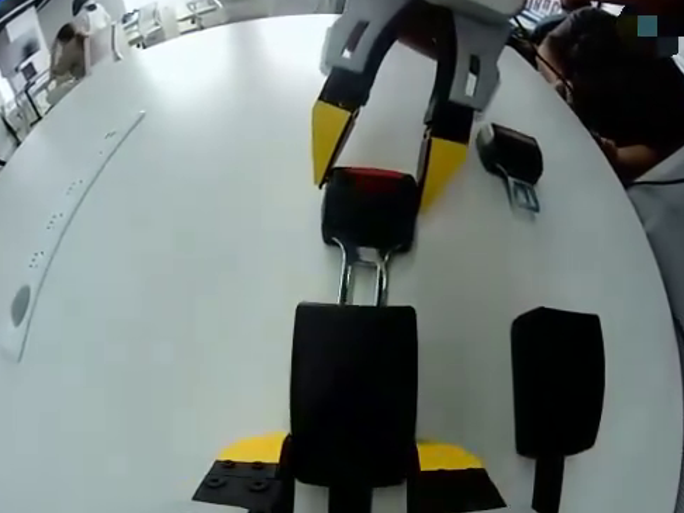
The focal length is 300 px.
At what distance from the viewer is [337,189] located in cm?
15.4

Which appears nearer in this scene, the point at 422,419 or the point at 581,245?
the point at 422,419

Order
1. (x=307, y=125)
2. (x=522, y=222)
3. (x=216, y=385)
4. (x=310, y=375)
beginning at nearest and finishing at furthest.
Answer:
(x=310, y=375) → (x=216, y=385) → (x=522, y=222) → (x=307, y=125)

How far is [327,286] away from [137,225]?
145mm

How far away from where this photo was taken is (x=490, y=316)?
14.4 centimetres

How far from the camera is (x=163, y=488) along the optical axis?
0.092 meters

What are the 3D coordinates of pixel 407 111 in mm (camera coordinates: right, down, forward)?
(57, -132, 241)

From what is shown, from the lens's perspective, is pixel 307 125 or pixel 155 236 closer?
pixel 155 236

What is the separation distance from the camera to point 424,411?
11.9 centimetres

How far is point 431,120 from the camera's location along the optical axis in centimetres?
14.2

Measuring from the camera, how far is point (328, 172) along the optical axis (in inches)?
6.33

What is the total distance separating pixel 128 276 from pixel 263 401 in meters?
0.119

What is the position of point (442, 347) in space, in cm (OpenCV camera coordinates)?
(5.0, 4.4, 13.6)

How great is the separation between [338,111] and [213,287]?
0.114 meters

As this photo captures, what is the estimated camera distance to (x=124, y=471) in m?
0.093

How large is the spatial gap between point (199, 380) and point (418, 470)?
0.108m

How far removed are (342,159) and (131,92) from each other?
0.383 meters

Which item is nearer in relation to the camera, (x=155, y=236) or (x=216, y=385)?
(x=216, y=385)

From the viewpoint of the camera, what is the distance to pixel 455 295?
15.0 cm

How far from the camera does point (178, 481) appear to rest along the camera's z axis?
96 mm

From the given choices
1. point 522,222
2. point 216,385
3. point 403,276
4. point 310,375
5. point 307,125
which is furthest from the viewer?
point 307,125

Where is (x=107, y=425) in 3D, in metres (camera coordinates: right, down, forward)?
(-0.131, 0.086, 0.105)

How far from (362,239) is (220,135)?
0.163 meters
